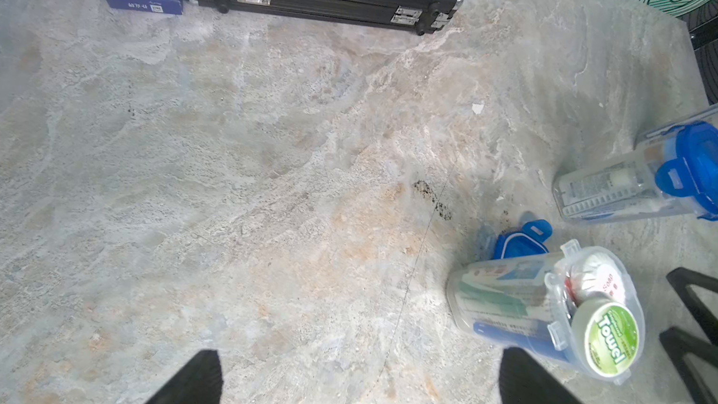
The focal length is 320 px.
how far ahead of the gripper tips is the toiletry kit seen at column 515, row 306 along its axis

0.113 m

You're trying to reach the toiletry kit seen at column 515, row 306. Move left or right?

right

